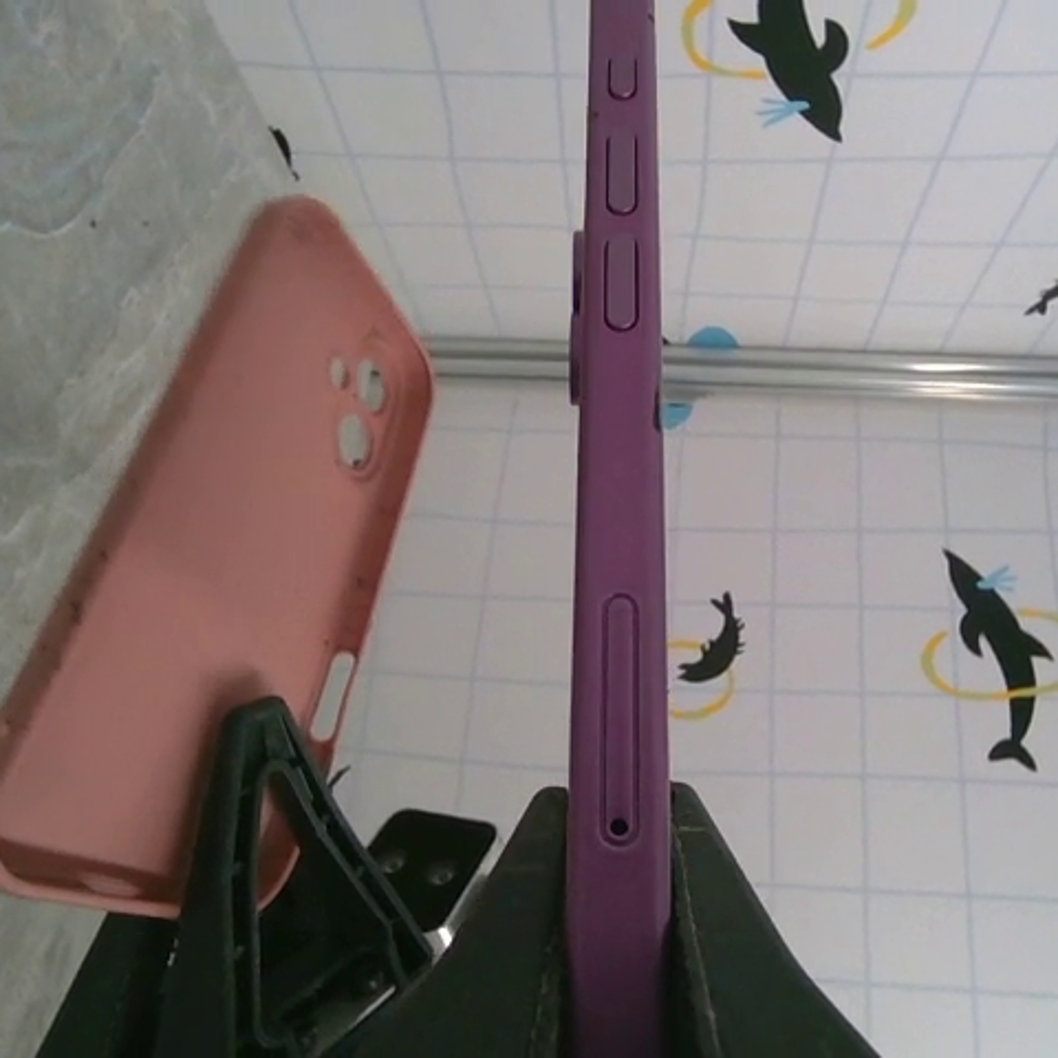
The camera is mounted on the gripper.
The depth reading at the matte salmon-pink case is 18 cm.
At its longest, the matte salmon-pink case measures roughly 14 cm.
